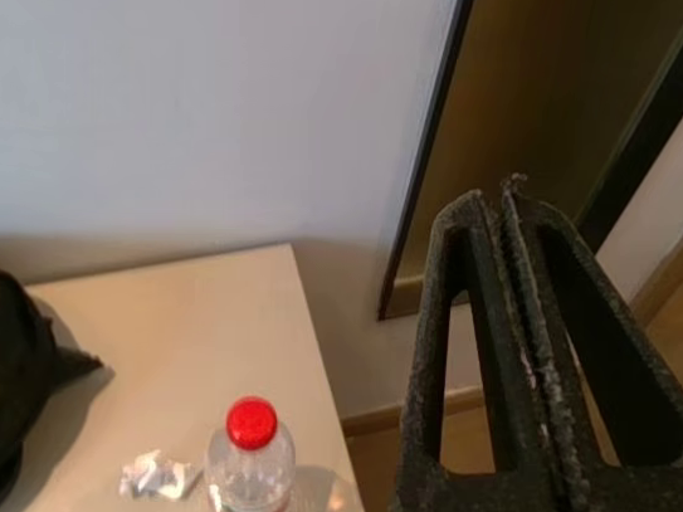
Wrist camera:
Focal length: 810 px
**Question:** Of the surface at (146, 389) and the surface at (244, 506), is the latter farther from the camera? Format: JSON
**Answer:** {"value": false}

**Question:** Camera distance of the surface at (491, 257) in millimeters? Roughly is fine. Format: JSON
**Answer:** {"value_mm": 113}

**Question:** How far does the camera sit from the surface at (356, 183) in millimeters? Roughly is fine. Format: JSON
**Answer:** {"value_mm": 794}

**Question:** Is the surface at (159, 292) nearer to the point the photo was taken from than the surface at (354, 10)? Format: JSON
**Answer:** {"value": false}

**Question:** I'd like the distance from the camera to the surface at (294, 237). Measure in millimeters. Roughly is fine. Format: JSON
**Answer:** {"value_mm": 857}

